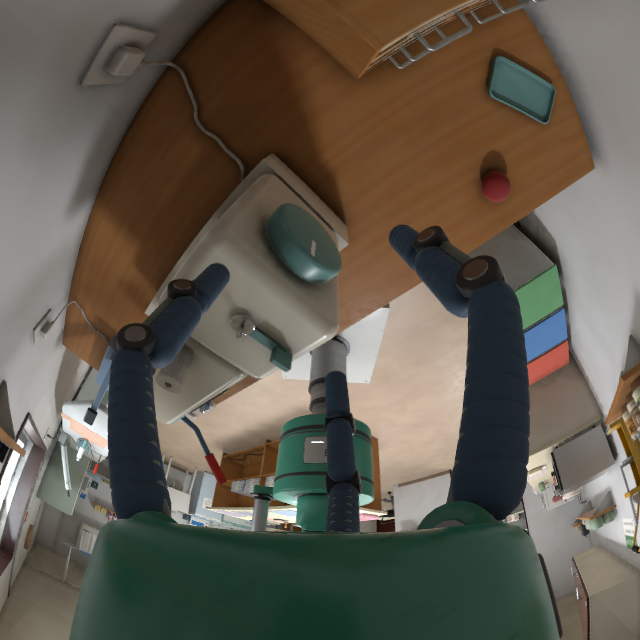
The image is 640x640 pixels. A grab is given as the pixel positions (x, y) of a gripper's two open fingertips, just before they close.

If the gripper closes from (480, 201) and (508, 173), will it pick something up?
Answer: Yes

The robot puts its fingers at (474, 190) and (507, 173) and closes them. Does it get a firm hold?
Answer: Yes

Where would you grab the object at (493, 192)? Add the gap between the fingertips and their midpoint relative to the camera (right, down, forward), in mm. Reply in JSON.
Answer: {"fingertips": [[483, 202], [502, 166]], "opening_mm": 76, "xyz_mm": [296, -232, 380]}

